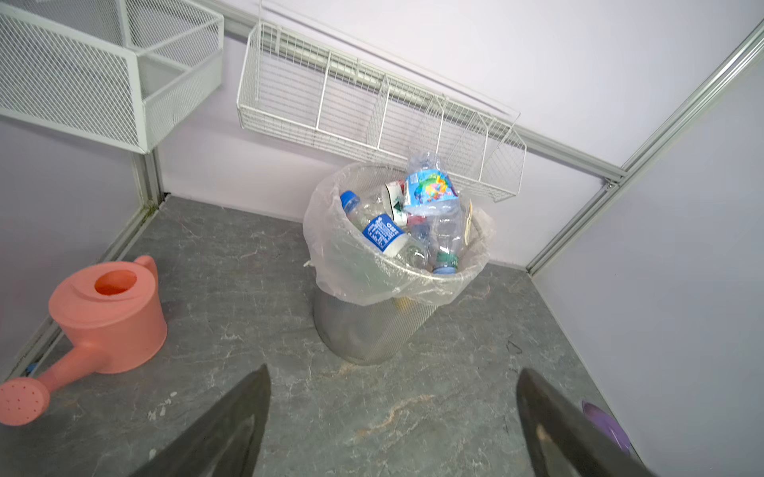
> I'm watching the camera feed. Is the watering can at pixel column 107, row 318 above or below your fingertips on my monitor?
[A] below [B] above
[B]
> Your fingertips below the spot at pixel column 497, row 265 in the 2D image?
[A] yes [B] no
[A]
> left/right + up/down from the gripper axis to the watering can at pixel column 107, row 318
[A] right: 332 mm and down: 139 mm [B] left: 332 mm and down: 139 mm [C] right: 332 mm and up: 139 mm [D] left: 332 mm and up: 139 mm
[B]
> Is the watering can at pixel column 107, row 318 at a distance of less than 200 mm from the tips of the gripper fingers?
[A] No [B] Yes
[A]
